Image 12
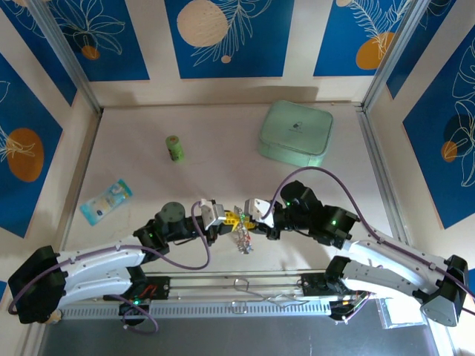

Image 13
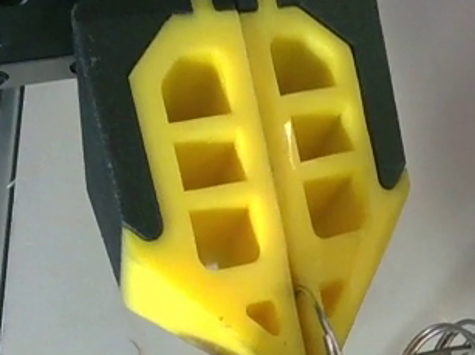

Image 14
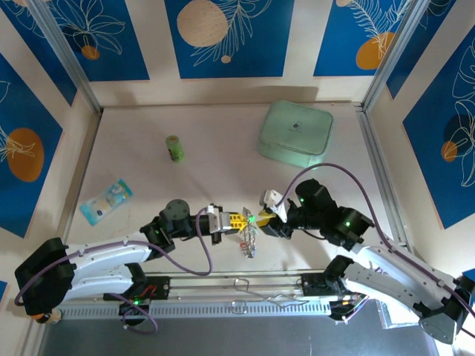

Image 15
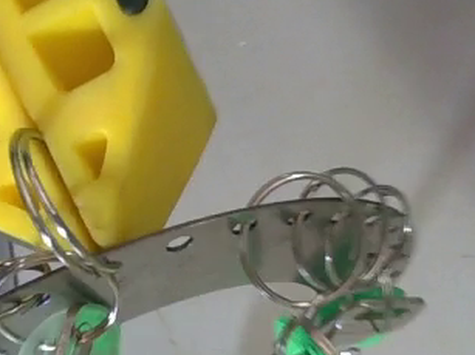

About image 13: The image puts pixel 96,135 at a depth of 10 centimeters.
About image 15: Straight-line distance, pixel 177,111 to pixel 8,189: 3 centimeters.
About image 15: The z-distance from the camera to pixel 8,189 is 9 centimeters.
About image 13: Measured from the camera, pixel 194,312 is 10 centimeters away.
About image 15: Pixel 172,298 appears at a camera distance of 10 centimeters.
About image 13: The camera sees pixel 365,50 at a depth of 11 centimeters.
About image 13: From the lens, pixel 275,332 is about 10 centimeters away.
